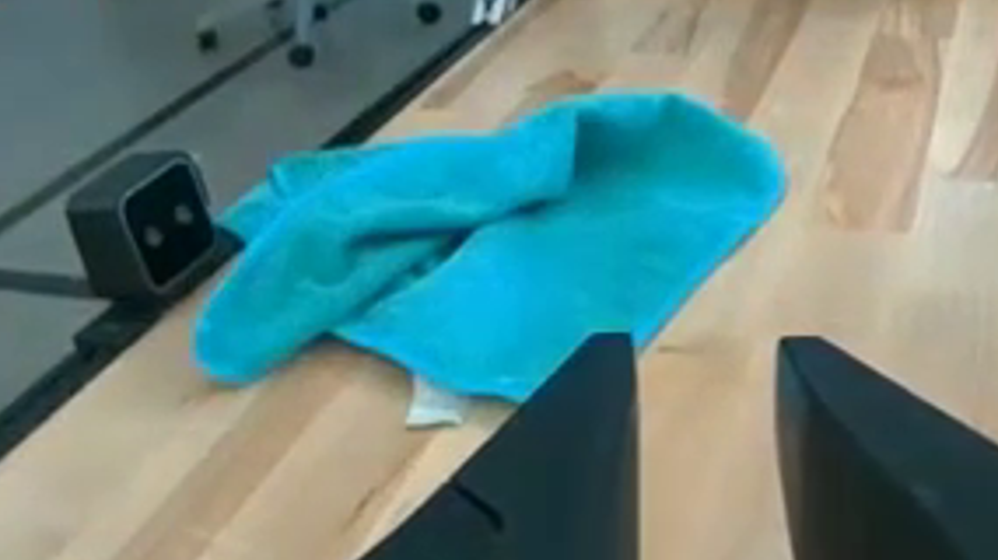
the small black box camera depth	43.0 centimeters
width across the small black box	5.2 centimeters
